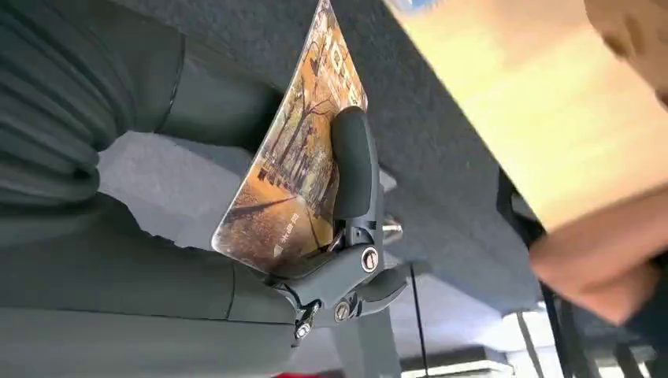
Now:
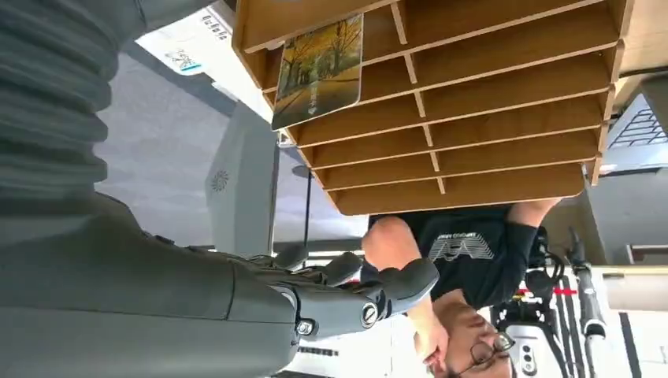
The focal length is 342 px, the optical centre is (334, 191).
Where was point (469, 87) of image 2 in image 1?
out of view
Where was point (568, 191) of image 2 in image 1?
out of view
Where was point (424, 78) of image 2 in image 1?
out of view
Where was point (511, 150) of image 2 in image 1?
out of view
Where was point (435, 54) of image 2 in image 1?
out of view
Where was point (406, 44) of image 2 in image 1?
out of view
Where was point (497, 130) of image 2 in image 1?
out of view
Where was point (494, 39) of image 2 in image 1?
out of view
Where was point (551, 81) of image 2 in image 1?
out of view
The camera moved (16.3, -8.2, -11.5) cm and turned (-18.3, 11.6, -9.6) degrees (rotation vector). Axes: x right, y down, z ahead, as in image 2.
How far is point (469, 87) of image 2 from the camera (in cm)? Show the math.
Match in image 1: out of view, so can't triangulate
Depth by eye ≈ 21.4 cm
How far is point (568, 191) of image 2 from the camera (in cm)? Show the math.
Match in image 1: out of view, so can't triangulate
Depth by eye ≈ 23.9 cm
